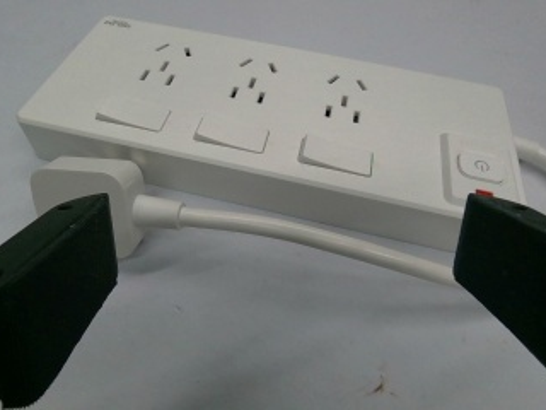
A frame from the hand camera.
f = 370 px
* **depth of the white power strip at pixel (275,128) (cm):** 16.0
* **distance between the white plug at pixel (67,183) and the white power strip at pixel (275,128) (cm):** 8.4
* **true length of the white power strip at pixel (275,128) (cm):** 21.2
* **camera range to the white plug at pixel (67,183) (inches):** 5.1
